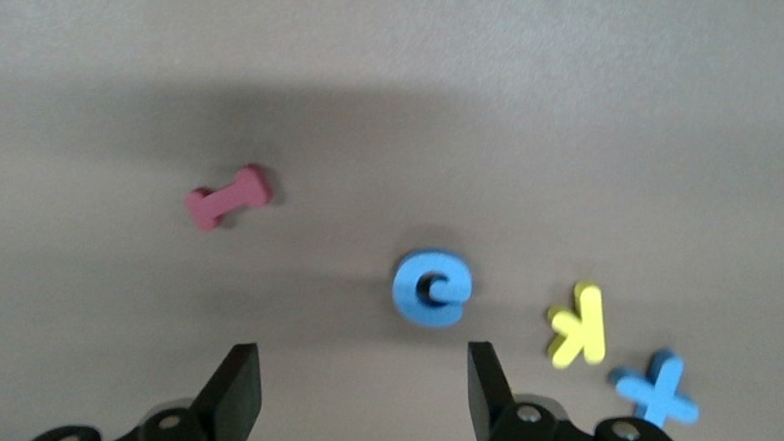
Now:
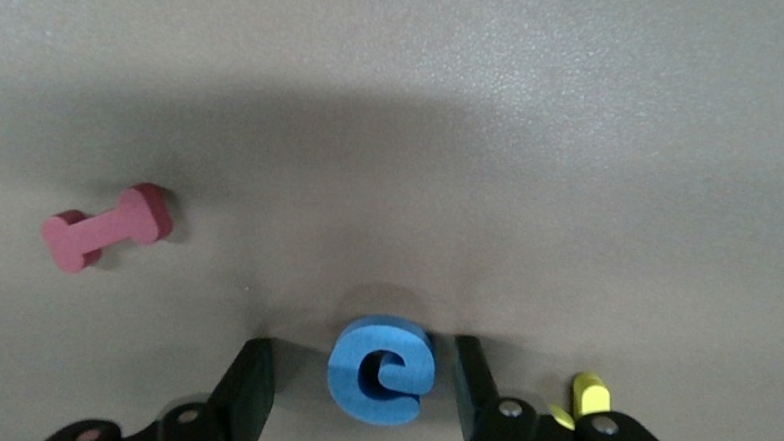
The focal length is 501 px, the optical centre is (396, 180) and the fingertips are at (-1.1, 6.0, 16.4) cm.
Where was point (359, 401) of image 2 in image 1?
[417, 310]
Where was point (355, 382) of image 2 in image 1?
[413, 296]
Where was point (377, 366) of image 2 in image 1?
[429, 284]
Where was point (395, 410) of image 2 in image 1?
[444, 315]
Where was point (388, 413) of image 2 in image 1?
[439, 317]
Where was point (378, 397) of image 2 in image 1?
[431, 306]
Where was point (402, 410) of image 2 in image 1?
[449, 314]
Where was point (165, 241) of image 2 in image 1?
[270, 204]
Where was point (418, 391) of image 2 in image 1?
[459, 299]
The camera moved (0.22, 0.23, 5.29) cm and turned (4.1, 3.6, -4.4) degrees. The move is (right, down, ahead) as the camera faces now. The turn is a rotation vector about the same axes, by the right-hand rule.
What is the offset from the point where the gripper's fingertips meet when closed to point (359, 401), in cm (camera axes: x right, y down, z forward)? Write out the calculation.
Same point in image 1: (417, 310)
Lens distortion: small
Corrected for the turn = (417, 310) rotated by (-4.1, -3.6, 4.4) degrees = (374, 349)
Shift in y = 349 - 401 = -52 px
Pixels from centre = 349 - 180 = 169 px
Depth = (focal length · move down - pixels from centre · move ahead) / shift = (501 · 0.23 - 169 · 5.29) / (-52) = (115.23 - 894.01) / (-52) = -778.78 / (-52) = 15.0 cm
Right of the camera = (x - centre x) · depth / focal length = (359 - 396) · 15.0 / 501 = -1.1 cm
Down from the camera = (y - centre y) · depth / focal length = (401 - 180) · 15.0 / 501 = 6.6 cm
Offset = (right, down, depth) - fingertips = (-1.1, 6.6, 15.0) - (-1.1, 6.0, 16.4) = (0.0, 0.6, -1.4) cm
Is that point where the fingertips would close? yes
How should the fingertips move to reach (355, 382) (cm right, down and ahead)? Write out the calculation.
Same point in image 1: (413, 296)
Lens distortion: small
Corrected for the turn = (413, 296) rotated by (-4.1, -3.6, 4.4) degrees = (371, 334)
Shift in y = 334 - 382 = -48 px
Pixels from centre = 334 - 180 = 154 px
Depth = (focal length · move down - pixels from centre · move ahead) / shift = (501 · 0.23 - 154 · 5.29) / (-48) = (115.23 - 814.66) / (-48) = -699.43 / (-48) = 14.6 cm
Right of the camera = (x - centre x) · depth / focal length = (355 - 396) · 14.6 / 501 = -1.2 cm
Down from the camera = (y - centre y) · depth / focal length = (382 - 180) · 14.6 / 501 = 5.9 cm
Offset = (right, down, depth) - fingertips = (-1.2, 5.9, 14.6) - (-1.1, 6.0, 16.4) = (-0.1, -0.1, -1.8) cm
Is that point where the fingertips would close? yes
